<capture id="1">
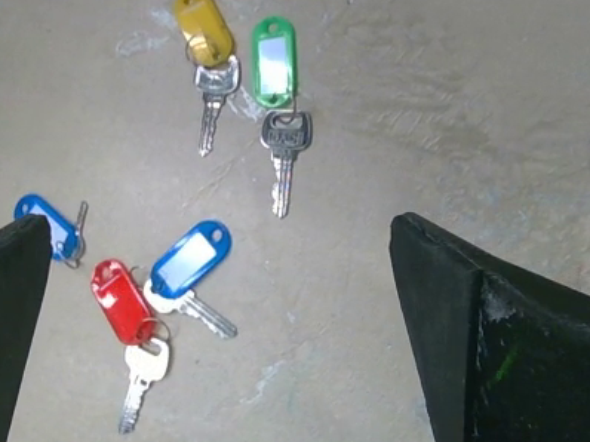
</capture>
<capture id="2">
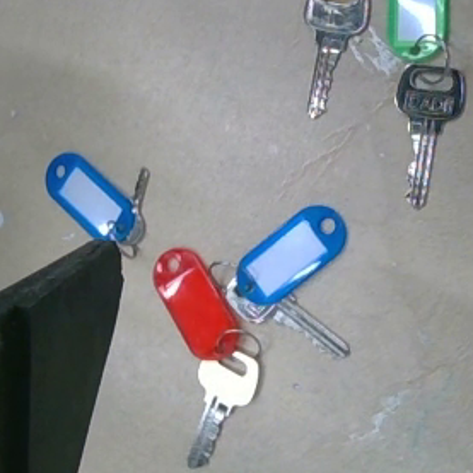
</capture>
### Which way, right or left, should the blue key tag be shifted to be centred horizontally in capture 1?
right

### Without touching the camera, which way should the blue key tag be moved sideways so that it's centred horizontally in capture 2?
left

